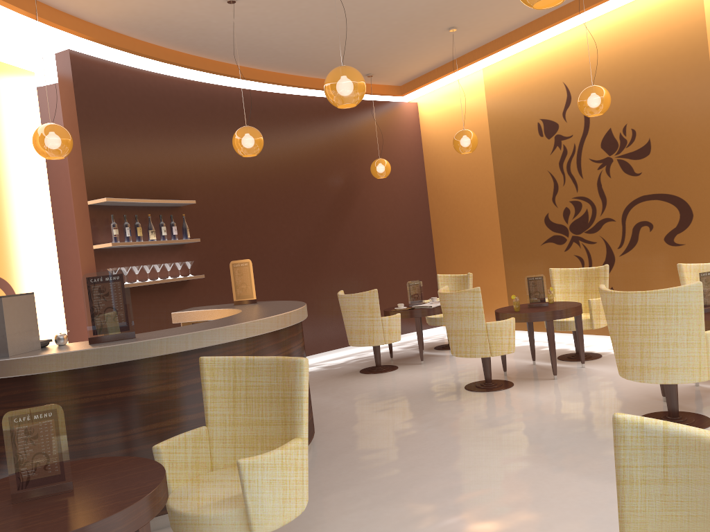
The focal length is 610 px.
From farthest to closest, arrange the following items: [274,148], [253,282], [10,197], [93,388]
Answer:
[274,148] → [10,197] → [253,282] → [93,388]

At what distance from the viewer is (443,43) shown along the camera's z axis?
787 cm

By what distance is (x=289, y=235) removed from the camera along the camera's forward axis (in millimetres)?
8528

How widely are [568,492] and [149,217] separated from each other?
5068 millimetres

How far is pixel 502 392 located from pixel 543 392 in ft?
1.25

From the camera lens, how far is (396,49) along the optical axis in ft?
25.9

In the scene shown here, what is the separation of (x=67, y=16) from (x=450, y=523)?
18.1 ft

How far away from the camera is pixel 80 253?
6224 millimetres

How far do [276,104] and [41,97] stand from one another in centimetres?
292

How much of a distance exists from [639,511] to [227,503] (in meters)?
1.77

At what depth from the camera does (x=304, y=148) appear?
879 cm

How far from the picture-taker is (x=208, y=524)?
2.50 metres

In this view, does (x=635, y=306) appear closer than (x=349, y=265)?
Yes

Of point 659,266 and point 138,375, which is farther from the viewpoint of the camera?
point 659,266

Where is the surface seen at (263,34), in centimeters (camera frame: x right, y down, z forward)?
(-102, -259, 688)

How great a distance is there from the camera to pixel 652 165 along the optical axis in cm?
680

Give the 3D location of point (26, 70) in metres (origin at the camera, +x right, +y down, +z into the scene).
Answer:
(-3.50, -2.09, 6.55)

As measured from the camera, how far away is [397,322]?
24.1ft

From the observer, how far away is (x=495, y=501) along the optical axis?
3.39 metres

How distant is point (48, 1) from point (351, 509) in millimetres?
5041

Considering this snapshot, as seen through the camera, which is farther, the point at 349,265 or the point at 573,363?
the point at 349,265

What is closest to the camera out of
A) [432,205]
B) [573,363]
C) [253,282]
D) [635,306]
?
[635,306]

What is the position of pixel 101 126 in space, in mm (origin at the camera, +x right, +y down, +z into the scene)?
(-2635, -1453, 6393)
